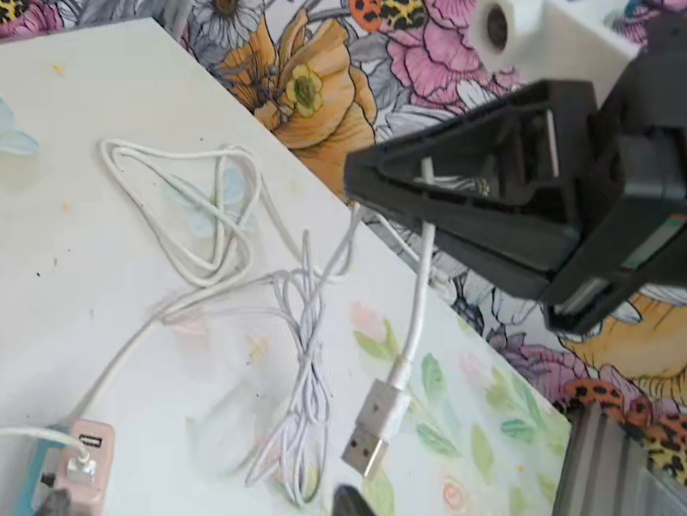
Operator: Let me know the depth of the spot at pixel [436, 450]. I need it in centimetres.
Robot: The camera is 51.6 cm from the spot at pixel [436, 450].
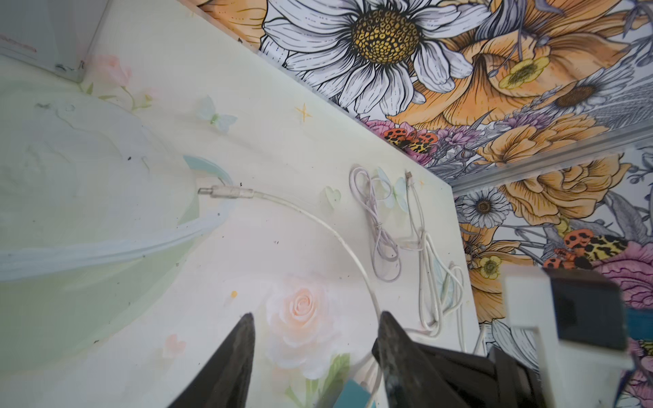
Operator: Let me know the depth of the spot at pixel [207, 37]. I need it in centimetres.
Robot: The camera is 29.1 cm from the spot at pixel [207, 37].
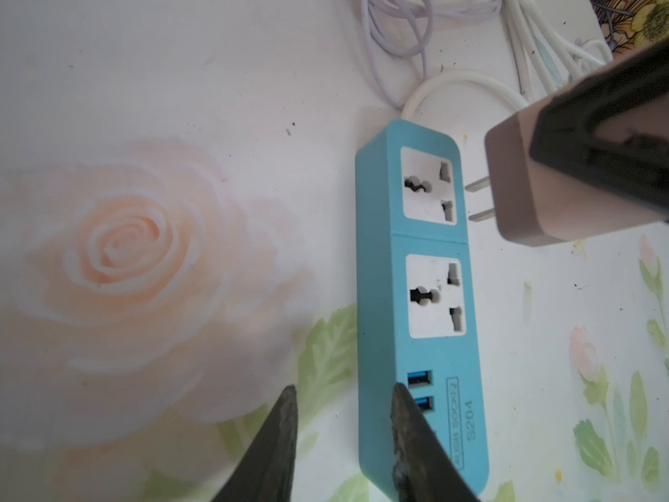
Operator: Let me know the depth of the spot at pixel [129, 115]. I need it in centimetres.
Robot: The camera is 11.8 cm from the spot at pixel [129, 115].
